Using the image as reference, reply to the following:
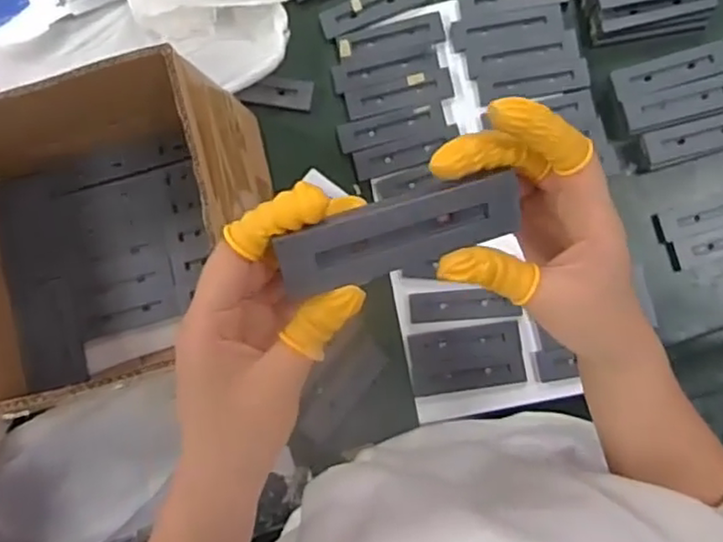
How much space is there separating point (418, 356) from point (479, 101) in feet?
0.856

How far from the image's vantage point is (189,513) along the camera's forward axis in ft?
1.021

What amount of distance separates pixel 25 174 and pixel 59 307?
0.135 meters

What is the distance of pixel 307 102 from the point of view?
67.1 centimetres

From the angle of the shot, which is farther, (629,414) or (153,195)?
(153,195)

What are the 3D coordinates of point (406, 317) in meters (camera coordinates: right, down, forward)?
(0.045, 0.045, 0.653)

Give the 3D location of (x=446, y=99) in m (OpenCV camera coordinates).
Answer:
(0.087, -0.174, 0.655)

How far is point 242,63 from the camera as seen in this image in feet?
2.164

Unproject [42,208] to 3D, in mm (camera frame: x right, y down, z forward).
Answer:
(-320, -64, 684)

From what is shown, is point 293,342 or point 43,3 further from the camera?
point 43,3

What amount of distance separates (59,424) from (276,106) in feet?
1.220

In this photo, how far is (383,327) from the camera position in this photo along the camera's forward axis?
2.155 ft

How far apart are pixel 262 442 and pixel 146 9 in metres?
0.479

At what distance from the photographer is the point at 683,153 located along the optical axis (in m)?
0.596

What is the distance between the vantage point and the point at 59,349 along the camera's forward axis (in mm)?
689

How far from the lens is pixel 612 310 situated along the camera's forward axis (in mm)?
315

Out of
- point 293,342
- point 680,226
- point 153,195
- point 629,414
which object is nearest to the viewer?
point 293,342

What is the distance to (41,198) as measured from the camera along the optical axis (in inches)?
26.78

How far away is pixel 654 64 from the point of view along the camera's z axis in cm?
59.6

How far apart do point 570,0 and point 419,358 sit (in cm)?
38.6

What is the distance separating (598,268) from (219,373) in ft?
0.571

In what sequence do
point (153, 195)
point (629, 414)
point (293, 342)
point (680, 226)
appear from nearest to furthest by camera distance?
point (293, 342) < point (629, 414) < point (680, 226) < point (153, 195)

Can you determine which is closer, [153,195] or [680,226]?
[680,226]
